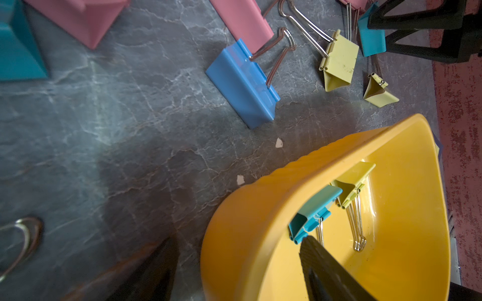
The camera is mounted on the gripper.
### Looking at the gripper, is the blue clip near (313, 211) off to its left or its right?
Looks like right.

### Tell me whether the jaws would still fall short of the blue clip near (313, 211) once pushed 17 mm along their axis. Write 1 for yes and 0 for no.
1

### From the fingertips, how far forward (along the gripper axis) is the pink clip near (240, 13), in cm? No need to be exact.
The pink clip near (240, 13) is 8 cm ahead.

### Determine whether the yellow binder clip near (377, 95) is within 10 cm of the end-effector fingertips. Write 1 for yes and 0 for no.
0

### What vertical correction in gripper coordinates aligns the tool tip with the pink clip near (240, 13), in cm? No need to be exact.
Go 11 cm up.

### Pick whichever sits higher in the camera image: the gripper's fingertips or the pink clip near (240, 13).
The pink clip near (240, 13) is higher in the camera image.

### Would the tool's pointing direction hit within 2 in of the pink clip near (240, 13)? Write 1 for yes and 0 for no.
0

